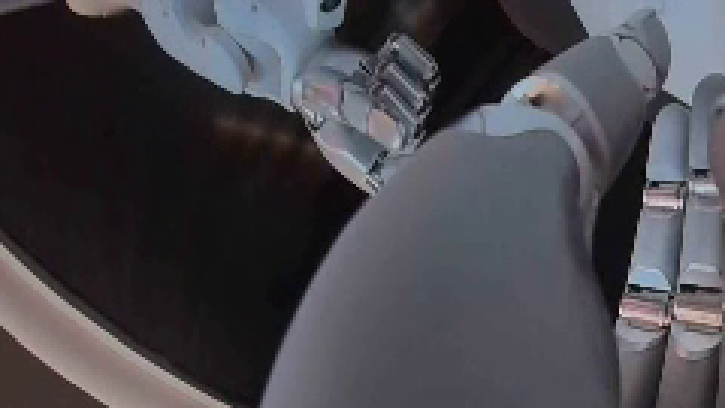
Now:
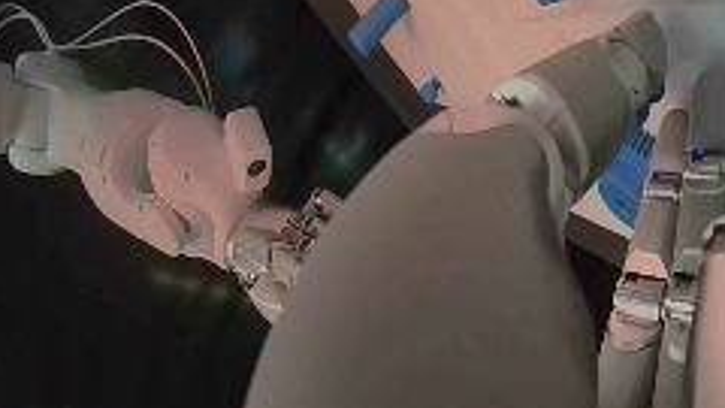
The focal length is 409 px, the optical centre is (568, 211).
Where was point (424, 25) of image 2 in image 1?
out of view
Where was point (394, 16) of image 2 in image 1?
out of view
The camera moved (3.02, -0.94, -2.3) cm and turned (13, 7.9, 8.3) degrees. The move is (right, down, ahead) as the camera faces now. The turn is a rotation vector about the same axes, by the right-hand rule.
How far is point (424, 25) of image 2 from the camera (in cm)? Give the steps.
Match in image 1: out of view, so can't triangulate
Estimated depth ≈ 22.6 cm
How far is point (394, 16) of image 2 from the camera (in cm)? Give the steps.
Match in image 1: out of view, so can't triangulate
Estimated depth ≈ 20.8 cm
